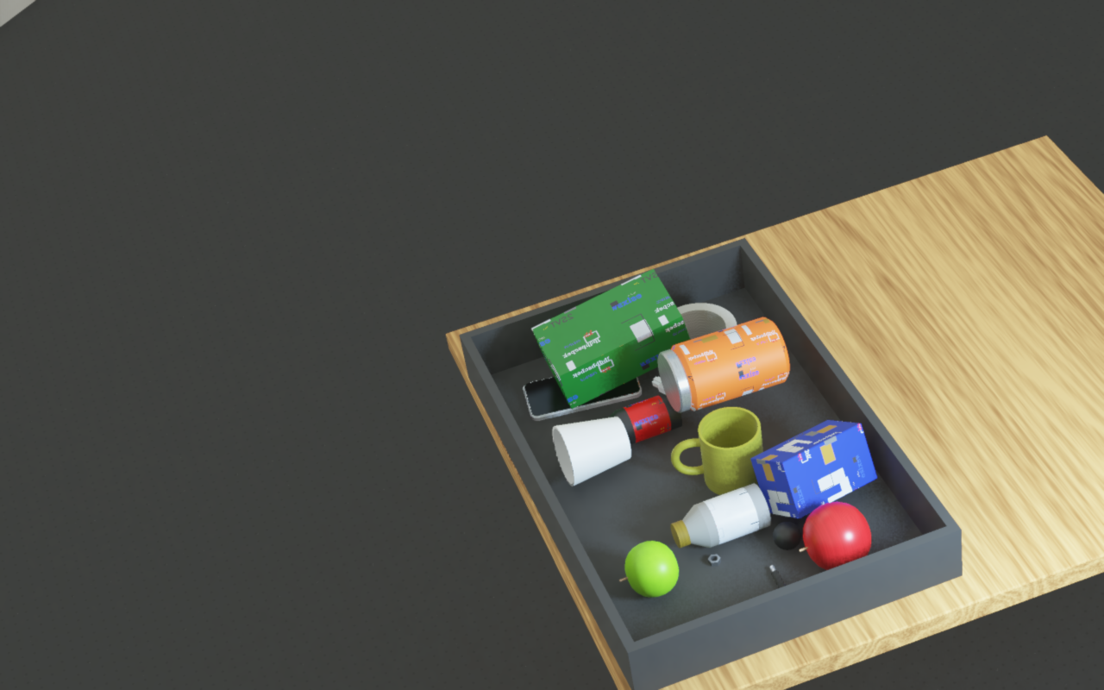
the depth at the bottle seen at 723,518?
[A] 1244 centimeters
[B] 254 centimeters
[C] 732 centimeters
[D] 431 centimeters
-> B
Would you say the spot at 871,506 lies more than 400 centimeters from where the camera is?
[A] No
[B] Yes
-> A
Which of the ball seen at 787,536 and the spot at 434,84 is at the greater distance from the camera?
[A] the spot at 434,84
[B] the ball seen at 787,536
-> A
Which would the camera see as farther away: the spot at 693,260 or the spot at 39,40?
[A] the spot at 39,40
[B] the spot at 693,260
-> A
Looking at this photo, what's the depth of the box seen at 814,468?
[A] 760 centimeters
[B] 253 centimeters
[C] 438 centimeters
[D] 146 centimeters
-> B
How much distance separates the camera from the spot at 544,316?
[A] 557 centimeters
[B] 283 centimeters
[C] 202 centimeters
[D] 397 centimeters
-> B
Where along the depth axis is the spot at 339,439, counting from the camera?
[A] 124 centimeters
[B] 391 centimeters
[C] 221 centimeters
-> B
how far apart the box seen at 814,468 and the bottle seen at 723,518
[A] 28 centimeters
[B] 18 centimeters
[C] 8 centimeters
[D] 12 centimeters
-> D
